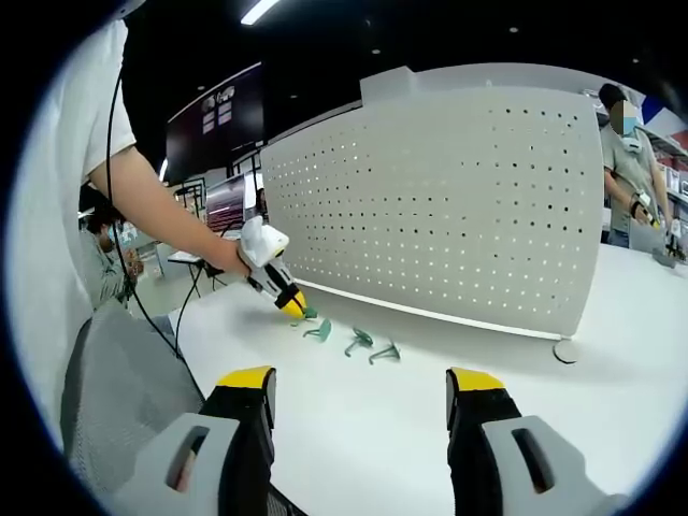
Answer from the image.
Depth estimate for the spot at pixel (546, 307), please. (in m) Return JSON.
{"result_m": 0.250}
I want to know how far the spot at pixel (174, 241) is from the camera. (in m) Return JSON.
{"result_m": 0.285}
Quick check: how far is the spot at pixel (281, 288) from the spot at pixel (495, 234), in m? Return JSON.
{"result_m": 0.367}
Is the spot at pixel (319, 356) more remote from the camera than the spot at pixel (281, 288)? Return JSON.
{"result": false}
How far into the scene is the spot at pixel (206, 128), counting from the camera, in m? Return JSON.
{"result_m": 0.623}
Would you say the spot at pixel (495, 234) sits under 0.1 meters away from the camera? Return JSON.
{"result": false}
Checking: how far is the spot at pixel (331, 249) from my camera right now, in m? Return JSON.
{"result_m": 0.480}
